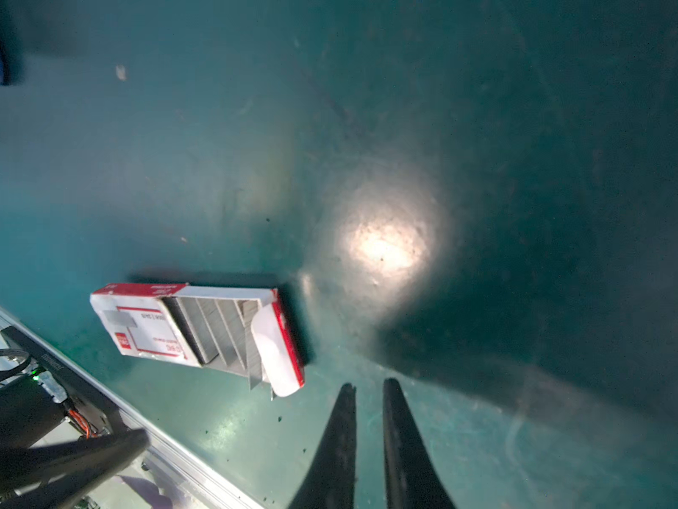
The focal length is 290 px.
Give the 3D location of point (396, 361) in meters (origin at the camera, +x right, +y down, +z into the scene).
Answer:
(0.021, 0.035, 0.101)

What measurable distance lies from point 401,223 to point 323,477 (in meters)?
0.059

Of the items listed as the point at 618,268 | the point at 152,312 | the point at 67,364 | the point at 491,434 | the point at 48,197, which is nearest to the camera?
the point at 618,268

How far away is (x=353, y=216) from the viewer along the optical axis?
8.5 cm

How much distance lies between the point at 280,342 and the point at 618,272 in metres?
0.105

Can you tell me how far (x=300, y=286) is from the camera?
0.356ft

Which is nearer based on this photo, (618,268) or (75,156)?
(618,268)

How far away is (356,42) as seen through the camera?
6.4cm

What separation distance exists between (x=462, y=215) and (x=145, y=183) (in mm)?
130

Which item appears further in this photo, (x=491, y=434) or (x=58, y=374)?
(x=58, y=374)

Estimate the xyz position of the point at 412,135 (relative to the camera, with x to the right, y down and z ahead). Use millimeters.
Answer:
(18, -27, 67)

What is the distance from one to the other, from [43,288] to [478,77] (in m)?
0.345

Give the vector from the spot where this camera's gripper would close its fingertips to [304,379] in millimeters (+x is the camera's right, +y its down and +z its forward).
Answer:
(-22, 7, 35)

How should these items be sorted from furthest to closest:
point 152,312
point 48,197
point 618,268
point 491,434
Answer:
point 48,197 > point 152,312 > point 491,434 > point 618,268

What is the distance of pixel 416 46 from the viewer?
0.192 feet

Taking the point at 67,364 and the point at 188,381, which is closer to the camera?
the point at 188,381

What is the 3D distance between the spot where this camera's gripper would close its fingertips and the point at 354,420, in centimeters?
0.9

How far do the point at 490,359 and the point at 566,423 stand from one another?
26 millimetres

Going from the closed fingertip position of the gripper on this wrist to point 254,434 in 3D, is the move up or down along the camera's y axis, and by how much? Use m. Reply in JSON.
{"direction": "down", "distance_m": 0.055}

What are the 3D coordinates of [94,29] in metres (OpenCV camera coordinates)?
(-0.087, -0.075, 0.105)

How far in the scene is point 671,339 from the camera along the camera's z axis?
0.188ft

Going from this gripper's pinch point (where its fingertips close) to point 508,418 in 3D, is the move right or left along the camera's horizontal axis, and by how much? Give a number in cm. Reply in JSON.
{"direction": "right", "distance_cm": 4.5}

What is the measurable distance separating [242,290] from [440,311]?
0.079 meters

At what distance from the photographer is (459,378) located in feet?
0.297

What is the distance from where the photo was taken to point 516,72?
0.052 meters

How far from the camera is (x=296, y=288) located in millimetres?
110

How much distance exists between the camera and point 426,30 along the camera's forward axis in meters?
0.056
